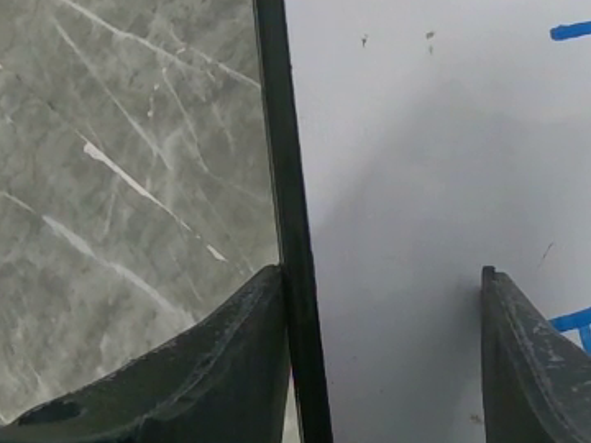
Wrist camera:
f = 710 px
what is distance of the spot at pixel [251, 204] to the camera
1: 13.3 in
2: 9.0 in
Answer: 1
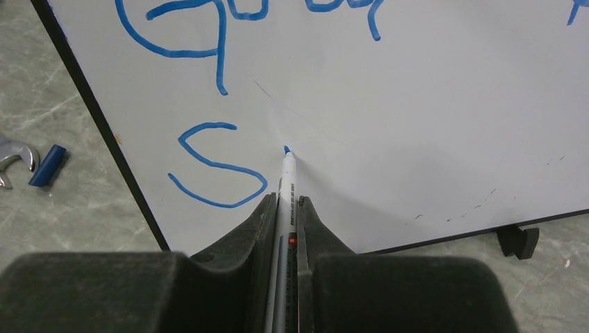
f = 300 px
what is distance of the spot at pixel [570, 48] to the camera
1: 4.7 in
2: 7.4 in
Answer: 2
